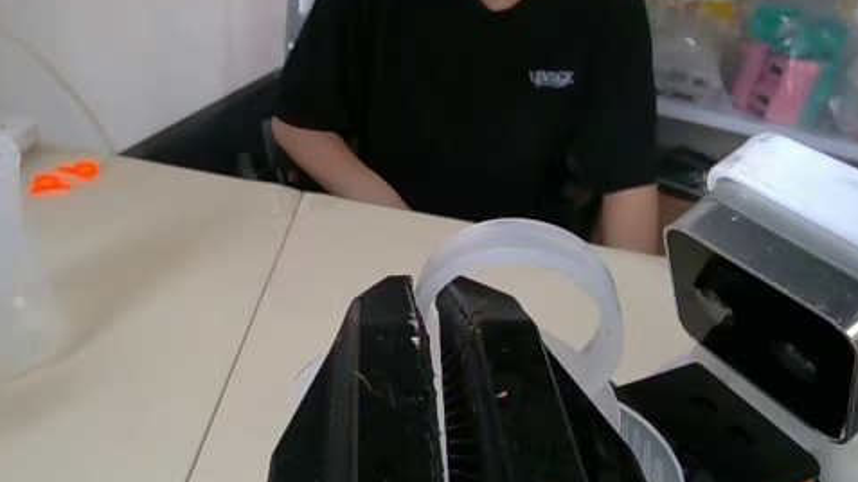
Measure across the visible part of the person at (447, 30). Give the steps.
Real size ≈ 47.2 cm
Opposite edges: (301, 30), (650, 30)
Apparent size = 650 - 301 = 349 px
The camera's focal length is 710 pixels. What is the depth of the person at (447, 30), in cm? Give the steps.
Distance from the camera = focal length · real size / apparent size = 710 · 47.2 / 349 = 96.0 cm
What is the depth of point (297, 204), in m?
0.682
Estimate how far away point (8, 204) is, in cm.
39.0
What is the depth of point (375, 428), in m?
0.065
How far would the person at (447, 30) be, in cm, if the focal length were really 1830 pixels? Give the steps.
Distance from the camera = focal length · real size / apparent size = 1830 · 47.2 / 349 = 247.5 cm
